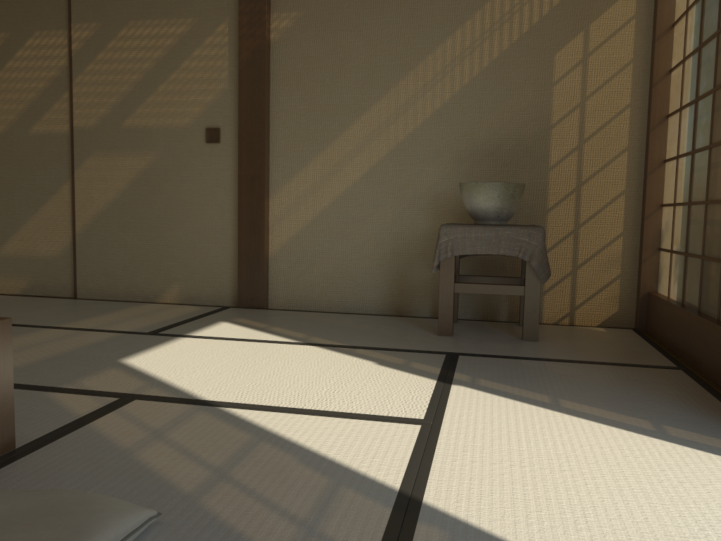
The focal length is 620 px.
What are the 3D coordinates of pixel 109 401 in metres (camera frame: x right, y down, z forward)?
(-0.83, 0.43, 2.07)

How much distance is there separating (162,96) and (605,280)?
3117mm

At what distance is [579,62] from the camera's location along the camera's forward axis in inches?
145

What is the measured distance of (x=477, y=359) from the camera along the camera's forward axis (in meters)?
2.79

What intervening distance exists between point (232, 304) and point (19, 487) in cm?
285

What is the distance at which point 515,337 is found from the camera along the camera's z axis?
331cm

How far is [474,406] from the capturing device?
6.89 ft

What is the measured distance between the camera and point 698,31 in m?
3.05

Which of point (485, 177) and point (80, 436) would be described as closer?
point (80, 436)

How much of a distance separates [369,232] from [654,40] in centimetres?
198

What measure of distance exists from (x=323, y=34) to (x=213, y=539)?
3424 mm

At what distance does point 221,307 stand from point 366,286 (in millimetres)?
978

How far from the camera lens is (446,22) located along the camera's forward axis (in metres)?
3.81

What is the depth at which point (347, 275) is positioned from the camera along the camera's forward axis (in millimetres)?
4073

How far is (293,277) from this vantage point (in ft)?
13.6

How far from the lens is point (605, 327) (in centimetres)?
367

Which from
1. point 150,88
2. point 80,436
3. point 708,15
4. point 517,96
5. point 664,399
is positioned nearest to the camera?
point 80,436

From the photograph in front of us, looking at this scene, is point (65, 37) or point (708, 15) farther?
point (65, 37)

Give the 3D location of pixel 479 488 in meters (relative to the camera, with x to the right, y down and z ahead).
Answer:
(0.28, 0.51, 1.47)

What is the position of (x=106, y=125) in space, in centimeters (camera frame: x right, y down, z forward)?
(-177, -101, 435)

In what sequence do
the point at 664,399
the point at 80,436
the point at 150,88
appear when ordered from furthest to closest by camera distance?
1. the point at 150,88
2. the point at 664,399
3. the point at 80,436

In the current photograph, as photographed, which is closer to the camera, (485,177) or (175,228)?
(485,177)

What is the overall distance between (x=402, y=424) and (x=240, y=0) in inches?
124
